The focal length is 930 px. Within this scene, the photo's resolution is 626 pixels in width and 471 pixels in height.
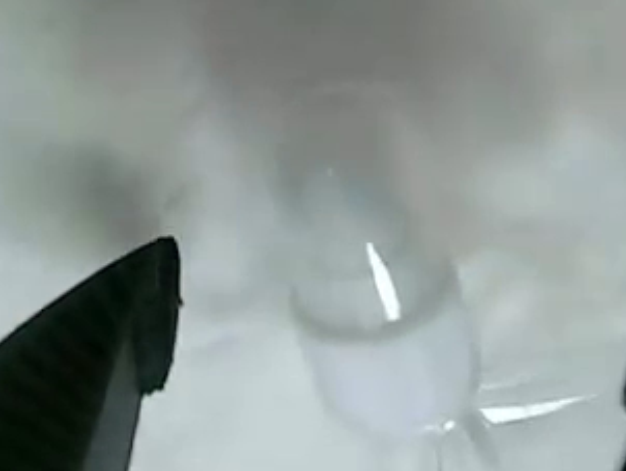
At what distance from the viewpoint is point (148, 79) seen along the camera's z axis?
13.1 centimetres

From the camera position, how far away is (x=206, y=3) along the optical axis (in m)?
0.123

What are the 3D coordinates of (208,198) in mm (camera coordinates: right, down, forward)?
(-16, -6, 144)

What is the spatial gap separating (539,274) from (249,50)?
71 millimetres

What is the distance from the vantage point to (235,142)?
13.9 cm

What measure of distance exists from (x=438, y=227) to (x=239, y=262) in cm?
3.4

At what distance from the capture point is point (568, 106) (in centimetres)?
14.9

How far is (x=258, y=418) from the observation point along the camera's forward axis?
0.169 metres

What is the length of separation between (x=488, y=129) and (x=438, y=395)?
0.056 metres

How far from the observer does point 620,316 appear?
0.178 metres

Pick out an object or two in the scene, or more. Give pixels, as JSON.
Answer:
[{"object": "clear bottle", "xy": [376, 343]}]

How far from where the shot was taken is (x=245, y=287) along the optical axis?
154mm

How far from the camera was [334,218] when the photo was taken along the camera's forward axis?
0.492ft

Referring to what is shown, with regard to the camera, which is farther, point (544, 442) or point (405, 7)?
point (544, 442)

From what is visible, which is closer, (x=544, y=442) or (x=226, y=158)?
(x=226, y=158)

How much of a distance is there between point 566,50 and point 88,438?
0.291ft

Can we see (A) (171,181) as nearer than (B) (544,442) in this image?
Yes

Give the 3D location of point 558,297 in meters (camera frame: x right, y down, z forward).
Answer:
(0.044, 0.011, 0.173)
